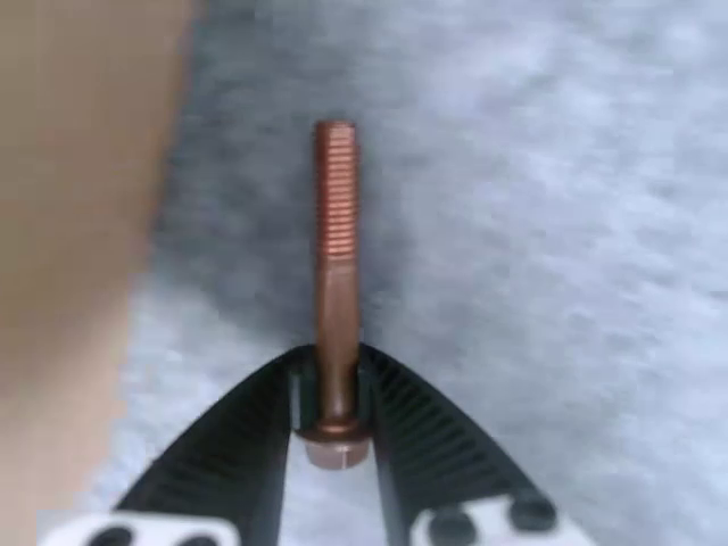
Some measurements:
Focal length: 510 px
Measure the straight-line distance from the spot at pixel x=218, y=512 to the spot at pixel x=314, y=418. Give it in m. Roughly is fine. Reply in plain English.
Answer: Somewhere around 0.04 m.
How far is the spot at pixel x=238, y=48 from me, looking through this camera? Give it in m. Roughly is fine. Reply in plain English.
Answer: 0.10 m, roughly.
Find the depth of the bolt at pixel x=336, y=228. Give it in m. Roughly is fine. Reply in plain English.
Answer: That's 0.10 m.
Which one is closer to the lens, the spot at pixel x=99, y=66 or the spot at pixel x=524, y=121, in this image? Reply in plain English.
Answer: the spot at pixel x=99, y=66
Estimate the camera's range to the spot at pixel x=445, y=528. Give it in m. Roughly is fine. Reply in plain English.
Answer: The depth is 0.08 m.
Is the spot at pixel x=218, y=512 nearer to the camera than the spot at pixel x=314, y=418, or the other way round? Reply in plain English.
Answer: The spot at pixel x=218, y=512.
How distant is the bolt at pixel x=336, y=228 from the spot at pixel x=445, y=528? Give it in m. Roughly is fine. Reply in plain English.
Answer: Close to 0.06 m.
